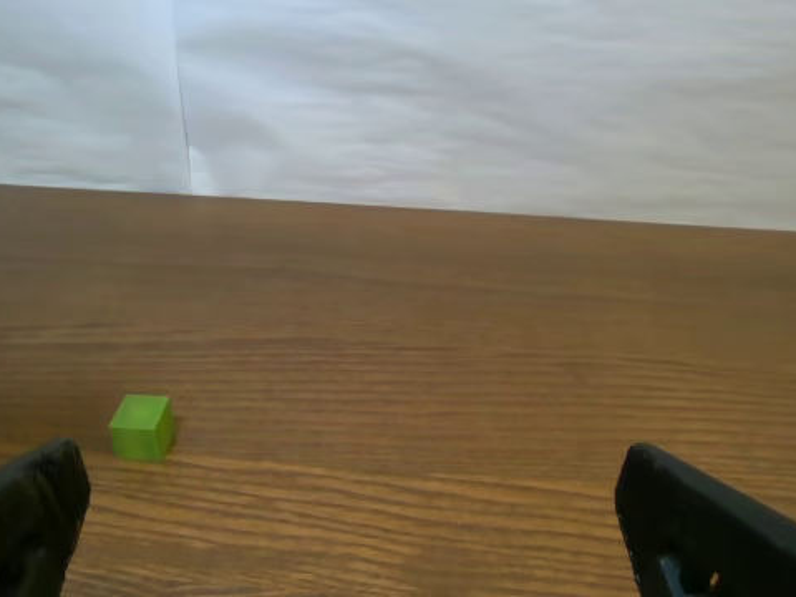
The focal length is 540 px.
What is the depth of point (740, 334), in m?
0.45
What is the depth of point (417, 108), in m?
0.59
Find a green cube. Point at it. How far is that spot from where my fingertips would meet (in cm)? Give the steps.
Where the fingertips would meet: pixel (350, 471), depth ~ 9.9 cm
Green cube: pixel (143, 427), depth ~ 30.1 cm
Forward = object depth - fingertip depth = 30.1 - 9.9 = 20.2 cm
Right of the fingertips ~ -11.4 cm
Down from the fingertips ~ 3.8 cm
Straight-line distance = sqrt(forward**2 + right**2 + down**2) = sqrt(20.2**2 + (-11.4)**2 + 3.8**2) = 23.5 cm
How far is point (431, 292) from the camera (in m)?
0.49
